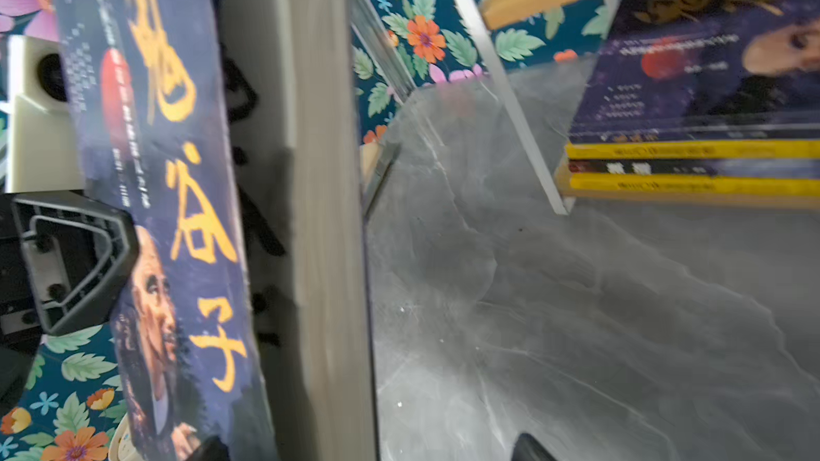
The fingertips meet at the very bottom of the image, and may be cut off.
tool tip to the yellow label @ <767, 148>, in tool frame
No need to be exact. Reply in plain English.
The gripper-frame move from the fingertips to the yellow label @ <767, 148> is 251 millimeters right, 43 millimeters up and 155 millimeters forward.
